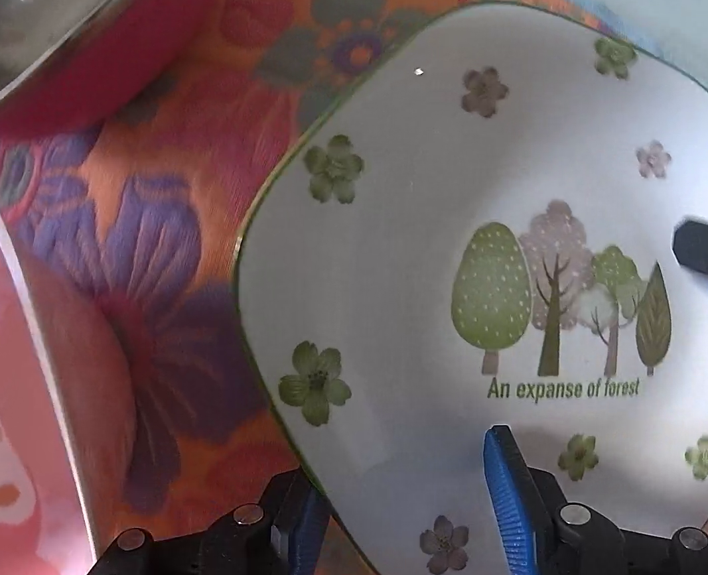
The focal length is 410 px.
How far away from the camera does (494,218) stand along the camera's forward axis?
125mm

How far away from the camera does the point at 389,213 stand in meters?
0.122

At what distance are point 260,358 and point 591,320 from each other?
0.106 m

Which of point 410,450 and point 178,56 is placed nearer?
point 410,450

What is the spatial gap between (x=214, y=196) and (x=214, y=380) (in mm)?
61

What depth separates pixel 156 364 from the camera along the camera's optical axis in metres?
0.128

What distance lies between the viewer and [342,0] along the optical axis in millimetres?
135

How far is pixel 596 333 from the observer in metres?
0.120

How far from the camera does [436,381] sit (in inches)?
4.59

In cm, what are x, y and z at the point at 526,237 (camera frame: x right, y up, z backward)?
(5.6, 1.7, -12.5)

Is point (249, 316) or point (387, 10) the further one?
point (387, 10)

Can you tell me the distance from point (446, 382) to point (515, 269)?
4.3cm

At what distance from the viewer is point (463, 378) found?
11.8 cm

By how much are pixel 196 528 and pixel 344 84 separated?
168 mm

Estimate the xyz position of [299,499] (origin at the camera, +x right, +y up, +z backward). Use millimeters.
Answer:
(-13, -47, -82)

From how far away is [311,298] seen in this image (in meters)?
0.109

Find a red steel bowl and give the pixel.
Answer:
[76, 0]
